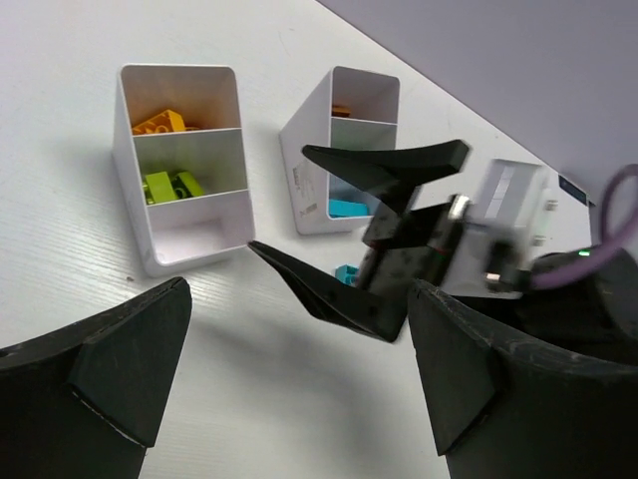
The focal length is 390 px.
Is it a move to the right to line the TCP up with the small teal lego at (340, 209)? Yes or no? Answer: yes
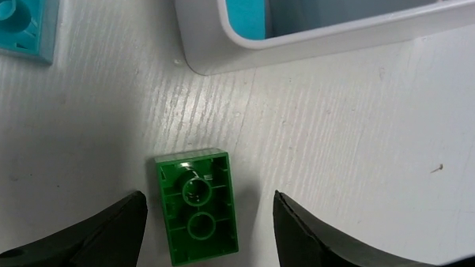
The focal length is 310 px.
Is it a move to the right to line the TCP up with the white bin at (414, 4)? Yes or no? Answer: yes
